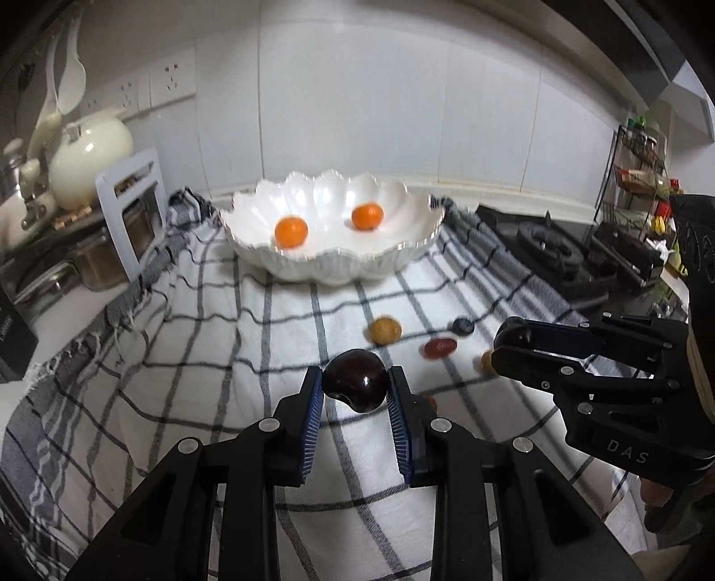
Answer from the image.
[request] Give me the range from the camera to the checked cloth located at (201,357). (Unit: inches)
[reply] 8.8 in
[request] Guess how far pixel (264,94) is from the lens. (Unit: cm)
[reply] 33.2 cm
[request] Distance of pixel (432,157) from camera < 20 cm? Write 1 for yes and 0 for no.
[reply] 0
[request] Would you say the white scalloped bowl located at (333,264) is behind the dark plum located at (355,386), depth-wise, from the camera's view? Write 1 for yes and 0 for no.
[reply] 1
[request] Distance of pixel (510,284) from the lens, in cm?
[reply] 29.6 cm
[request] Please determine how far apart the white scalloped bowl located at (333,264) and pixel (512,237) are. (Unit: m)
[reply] 0.303 m
